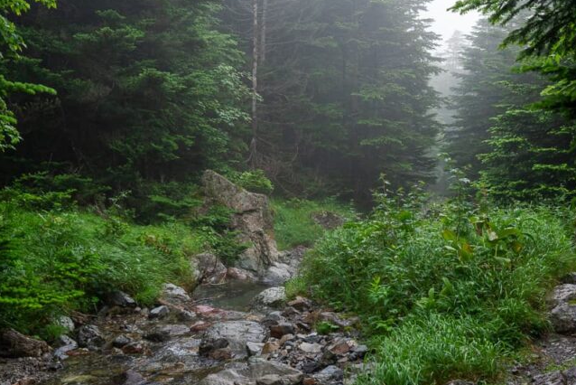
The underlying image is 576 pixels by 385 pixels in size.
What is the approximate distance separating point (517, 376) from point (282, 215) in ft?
55.0

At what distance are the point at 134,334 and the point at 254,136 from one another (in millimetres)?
15944

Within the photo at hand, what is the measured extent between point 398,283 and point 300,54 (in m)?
22.6

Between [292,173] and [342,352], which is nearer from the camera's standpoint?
[342,352]

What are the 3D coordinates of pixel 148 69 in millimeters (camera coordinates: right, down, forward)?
(-3917, -3478, 12445)

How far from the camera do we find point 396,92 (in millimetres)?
24292

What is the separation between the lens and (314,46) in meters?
26.2

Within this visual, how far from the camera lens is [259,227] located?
15672mm

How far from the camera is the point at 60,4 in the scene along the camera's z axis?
14.2 meters

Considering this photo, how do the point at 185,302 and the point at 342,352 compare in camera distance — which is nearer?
the point at 342,352

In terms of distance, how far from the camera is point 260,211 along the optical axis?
635 inches

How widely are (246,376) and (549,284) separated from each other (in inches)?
155

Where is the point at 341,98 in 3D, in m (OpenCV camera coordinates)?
(3.28, -5.72, 26.02)

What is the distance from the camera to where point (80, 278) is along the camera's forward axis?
21.0ft

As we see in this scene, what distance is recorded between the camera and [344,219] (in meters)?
21.4

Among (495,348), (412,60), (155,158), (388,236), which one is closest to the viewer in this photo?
(495,348)

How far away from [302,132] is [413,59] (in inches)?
338

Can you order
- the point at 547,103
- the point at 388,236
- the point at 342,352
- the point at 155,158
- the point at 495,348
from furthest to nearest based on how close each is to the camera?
the point at 155,158 → the point at 388,236 → the point at 342,352 → the point at 495,348 → the point at 547,103

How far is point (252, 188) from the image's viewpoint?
62.6 ft

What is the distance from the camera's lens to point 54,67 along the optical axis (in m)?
13.2

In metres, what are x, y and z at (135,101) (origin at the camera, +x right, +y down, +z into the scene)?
(-4.68, -2.80, 13.64)

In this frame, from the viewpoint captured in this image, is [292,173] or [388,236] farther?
[292,173]

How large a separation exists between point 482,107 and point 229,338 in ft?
78.3
